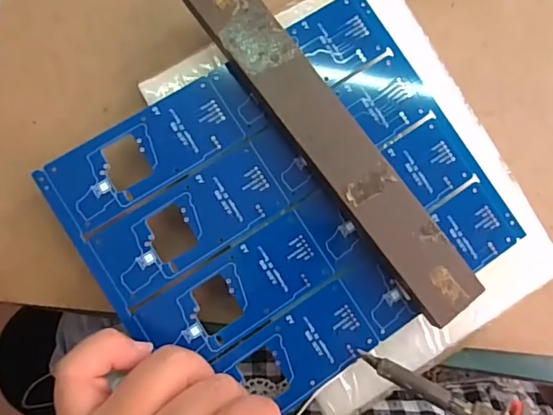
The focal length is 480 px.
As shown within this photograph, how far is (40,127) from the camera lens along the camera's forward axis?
0.877 ft

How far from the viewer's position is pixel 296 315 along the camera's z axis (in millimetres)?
241

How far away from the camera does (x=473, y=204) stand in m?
0.248

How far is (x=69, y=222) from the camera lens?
242 mm

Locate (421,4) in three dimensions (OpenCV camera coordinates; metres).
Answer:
(0.087, -0.122, 0.277)

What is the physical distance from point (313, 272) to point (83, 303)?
0.388 ft

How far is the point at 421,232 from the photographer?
23.0cm

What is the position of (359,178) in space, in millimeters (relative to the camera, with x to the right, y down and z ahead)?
(41, -14, 232)

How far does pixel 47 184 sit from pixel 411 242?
0.178m

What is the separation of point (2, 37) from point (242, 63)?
136 mm

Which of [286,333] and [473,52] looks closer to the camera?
[286,333]

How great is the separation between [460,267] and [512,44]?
0.495 feet

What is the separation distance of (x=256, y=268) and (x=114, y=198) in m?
0.077

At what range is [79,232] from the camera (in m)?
0.242

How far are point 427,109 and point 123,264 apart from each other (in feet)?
0.569

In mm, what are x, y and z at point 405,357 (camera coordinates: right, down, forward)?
(67, 78, 250)

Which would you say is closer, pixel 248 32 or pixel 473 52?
pixel 248 32

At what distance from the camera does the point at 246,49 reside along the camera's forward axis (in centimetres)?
23.5

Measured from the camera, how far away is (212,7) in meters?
0.238

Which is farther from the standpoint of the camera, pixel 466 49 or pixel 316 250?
pixel 466 49

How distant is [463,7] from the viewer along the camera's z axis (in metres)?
0.279
